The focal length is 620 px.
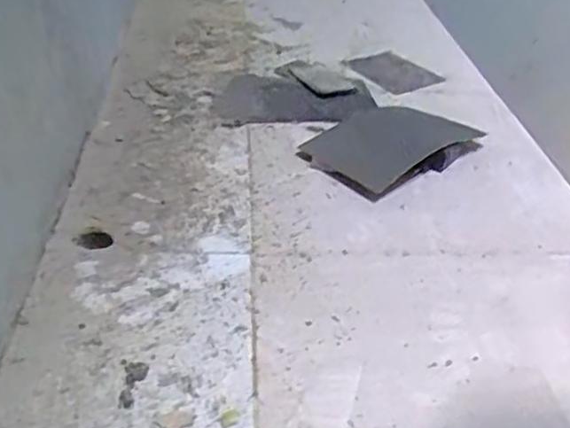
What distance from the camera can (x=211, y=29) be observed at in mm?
1162

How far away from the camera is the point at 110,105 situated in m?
0.85

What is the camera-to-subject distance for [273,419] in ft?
1.56

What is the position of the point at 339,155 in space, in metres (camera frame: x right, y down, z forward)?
(0.069, -0.074, 0.782)

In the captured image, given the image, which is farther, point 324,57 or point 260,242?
point 324,57

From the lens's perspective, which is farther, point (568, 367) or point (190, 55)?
point (190, 55)

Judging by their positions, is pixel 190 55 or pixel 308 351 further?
pixel 190 55

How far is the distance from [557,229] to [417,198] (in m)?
0.16

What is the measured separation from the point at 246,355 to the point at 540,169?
19.31 inches

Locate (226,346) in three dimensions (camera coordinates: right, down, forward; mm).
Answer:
(-50, 114, 531)

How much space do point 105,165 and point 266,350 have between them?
33.2 centimetres

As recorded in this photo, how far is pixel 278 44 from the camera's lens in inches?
43.09

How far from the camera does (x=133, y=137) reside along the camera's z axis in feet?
2.59

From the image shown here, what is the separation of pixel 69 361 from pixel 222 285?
0.15 metres

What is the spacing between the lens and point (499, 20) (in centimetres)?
171.1

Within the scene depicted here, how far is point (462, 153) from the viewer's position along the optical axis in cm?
81.9

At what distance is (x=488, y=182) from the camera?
0.78 metres

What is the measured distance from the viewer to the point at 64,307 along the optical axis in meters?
0.55

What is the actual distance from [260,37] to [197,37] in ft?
0.38

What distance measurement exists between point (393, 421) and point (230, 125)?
0.49m

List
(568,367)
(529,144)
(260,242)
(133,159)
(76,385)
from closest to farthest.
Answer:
(76,385), (568,367), (260,242), (133,159), (529,144)

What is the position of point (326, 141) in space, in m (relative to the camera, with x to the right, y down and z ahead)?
(0.055, -0.095, 0.809)

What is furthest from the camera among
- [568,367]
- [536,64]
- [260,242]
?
[536,64]
